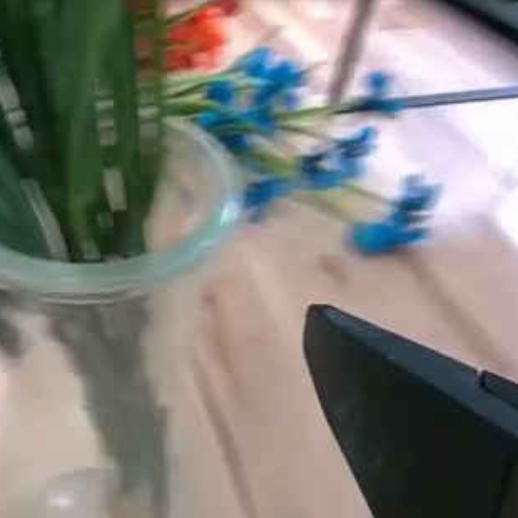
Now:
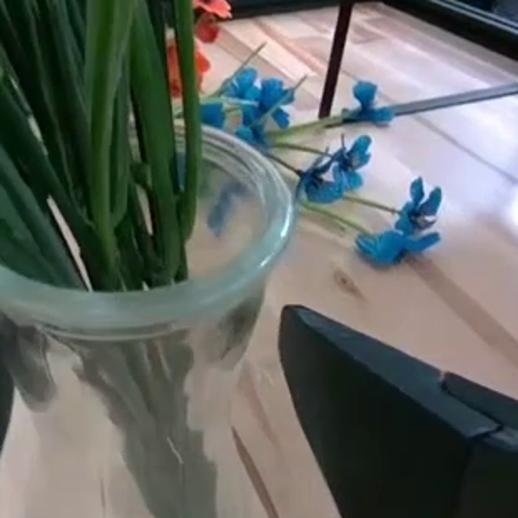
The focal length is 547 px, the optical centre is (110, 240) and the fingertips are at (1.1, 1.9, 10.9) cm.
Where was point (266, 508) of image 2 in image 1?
[224, 460]
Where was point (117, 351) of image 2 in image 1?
[82, 313]
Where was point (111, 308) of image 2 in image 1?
[77, 276]
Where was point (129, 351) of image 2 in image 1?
[92, 314]
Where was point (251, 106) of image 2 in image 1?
[265, 85]
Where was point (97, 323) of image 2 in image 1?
[65, 289]
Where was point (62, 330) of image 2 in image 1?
[35, 294]
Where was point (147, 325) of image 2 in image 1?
[108, 291]
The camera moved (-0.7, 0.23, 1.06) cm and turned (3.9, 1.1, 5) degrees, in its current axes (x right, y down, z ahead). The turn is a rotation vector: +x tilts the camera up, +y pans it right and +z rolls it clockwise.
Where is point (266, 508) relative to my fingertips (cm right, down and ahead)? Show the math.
In image 1: (224, 460)
Lens distortion: small
Corrected for the turn = (224, 460) rotated by (-3.9, -1.1, -5) degrees = (237, 493)
Parallax in x = 237 - 266 = -29 px
Pixels from centre = 237 - 110 = 127 px
Depth = (focal length * move right - pixels from centre * move ahead) / parallax = (547 * (-0.7) - 127 * 1.06) / (-29) = (-382.9 - 134.62) / (-29) = -517.52 / (-29) = 17.8 cm
Right of the camera: about 5.2 cm
Down from the camera: about 8.9 cm
Offset = (right, down, depth) - fingertips = (5.2, 8.9, 17.8) - (1.1, 1.9, 10.9) = (4.1, 7.0, 6.9) cm
Between the fingers? no
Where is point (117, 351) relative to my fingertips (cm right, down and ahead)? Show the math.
In image 1: (82, 313)
Lens distortion: small
Corrected for the turn = (82, 313) rotated by (-3.9, -1.1, -5) degrees = (79, 354)
Parallax in x = 79 - 117 = -38 px
Pixels from centre = 79 - 110 = -31 px
Depth = (focal length * move right - pixels from centre * move ahead) / parallax = (547 * (-0.7) - (-31) * 1.06) / (-38) = (-382.9 - (-32.86)) / (-38) = -350.04 / (-38) = 9.2 cm
Right of the camera = (x - centre x) * depth / focal length = (117 - 110) * 9.2 / 547 = 0.1 cm
Down from the camera = (y - centre y) * depth / focal length = (351 - 240) * 9.2 / 547 = 1.9 cm
Offset = (right, down, depth) - fingertips = (0.1, 1.9, 9.2) - (1.1, 1.9, 10.9) = (-1.0, 0.0, -1.7) cm
Between the fingers? yes
